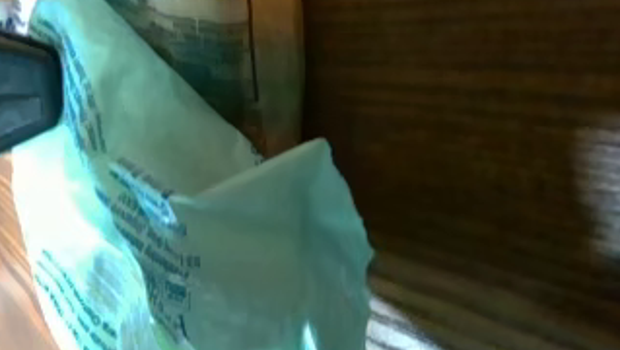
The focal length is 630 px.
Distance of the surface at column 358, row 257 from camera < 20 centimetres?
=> Yes
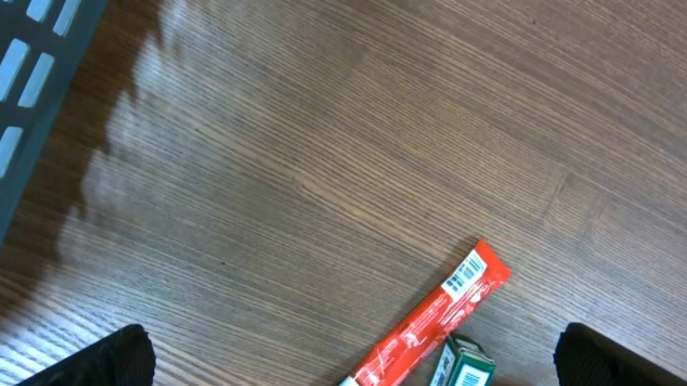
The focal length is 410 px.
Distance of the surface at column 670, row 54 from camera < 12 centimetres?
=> No
